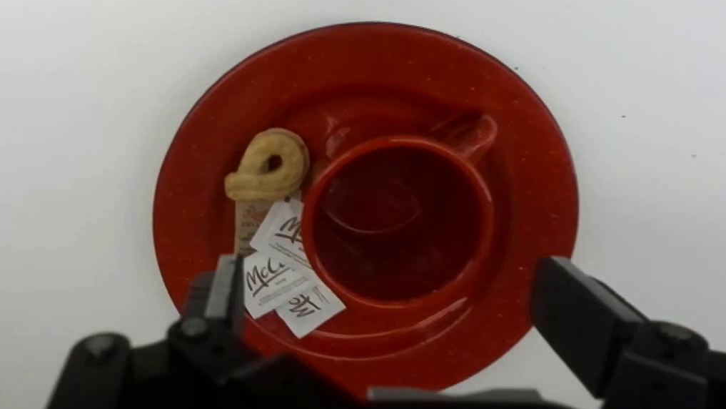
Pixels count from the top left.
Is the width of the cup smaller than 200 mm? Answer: Yes
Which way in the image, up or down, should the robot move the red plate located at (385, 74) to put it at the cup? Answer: down
